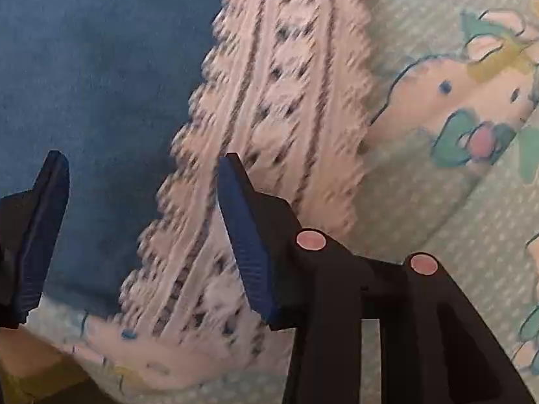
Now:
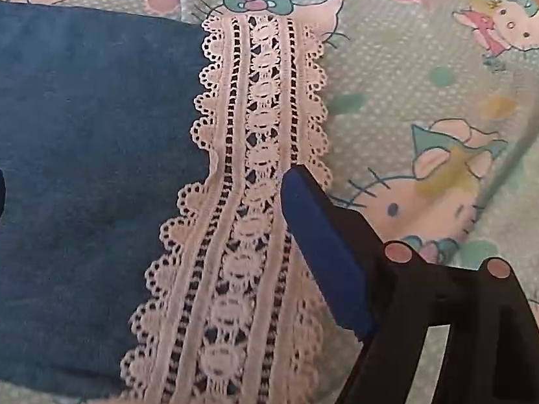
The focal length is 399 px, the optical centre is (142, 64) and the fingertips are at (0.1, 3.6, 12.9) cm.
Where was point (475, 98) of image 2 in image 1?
out of view
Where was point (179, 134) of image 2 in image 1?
[204, 25]
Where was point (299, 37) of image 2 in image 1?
out of view
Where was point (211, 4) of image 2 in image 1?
out of view
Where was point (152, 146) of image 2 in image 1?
[177, 39]
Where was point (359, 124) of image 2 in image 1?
[408, 3]
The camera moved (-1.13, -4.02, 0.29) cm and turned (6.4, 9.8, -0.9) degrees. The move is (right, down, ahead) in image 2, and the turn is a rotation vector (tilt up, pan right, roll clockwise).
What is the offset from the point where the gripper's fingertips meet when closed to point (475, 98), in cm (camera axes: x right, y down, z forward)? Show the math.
Same point in image 1: out of view, so can't triangulate
Estimated depth ≈ 18.7 cm
Right of the camera ≈ 21.1 cm
Down from the camera ≈ 2.1 cm
From the fingertips = (right, down, depth) - fingertips = (21.1, 2.1, 18.7) - (0.1, 3.6, 12.9) = (21.0, -1.5, 5.8) cm
Between the fingers? no
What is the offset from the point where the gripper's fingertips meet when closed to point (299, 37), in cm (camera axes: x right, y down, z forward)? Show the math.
Same point in image 1: out of view, so can't triangulate
Estimated depth ≈ 21.0 cm
Right of the camera ≈ 8.7 cm
Down from the camera ≈ -1.5 cm
From the fingertips = (right, down, depth) - fingertips = (8.7, -1.5, 21.0) - (0.1, 3.6, 12.9) = (8.6, -5.1, 8.1) cm
Between the fingers? no
